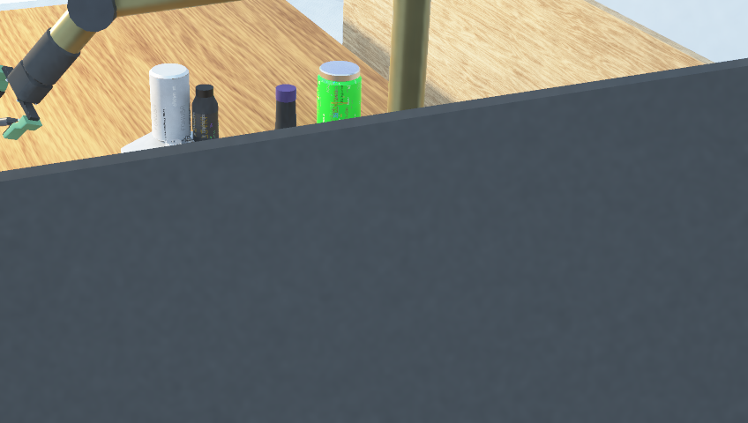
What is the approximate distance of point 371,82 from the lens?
269.7 centimetres

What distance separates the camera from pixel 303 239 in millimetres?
1203

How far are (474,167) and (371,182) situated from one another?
0.11 meters

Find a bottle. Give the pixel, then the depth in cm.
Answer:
(205,114), 210.4 cm

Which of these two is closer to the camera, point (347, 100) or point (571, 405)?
point (571, 405)

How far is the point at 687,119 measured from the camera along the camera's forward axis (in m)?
1.35

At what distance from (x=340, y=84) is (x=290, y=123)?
49.7 cm

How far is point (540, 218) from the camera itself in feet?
4.34

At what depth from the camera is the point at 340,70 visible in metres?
2.35

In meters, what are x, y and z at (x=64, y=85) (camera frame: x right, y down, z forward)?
(-0.645, -0.264, 2.624)

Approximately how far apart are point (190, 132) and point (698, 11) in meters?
3.61

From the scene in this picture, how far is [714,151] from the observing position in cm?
139.0

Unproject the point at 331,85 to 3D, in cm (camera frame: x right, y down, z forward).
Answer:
(-8.0, -23.4, 233.9)

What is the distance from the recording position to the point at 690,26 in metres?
5.32

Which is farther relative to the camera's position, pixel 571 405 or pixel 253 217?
pixel 571 405

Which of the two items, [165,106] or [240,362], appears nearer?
[240,362]

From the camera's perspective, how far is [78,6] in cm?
149.4

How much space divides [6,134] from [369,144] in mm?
605
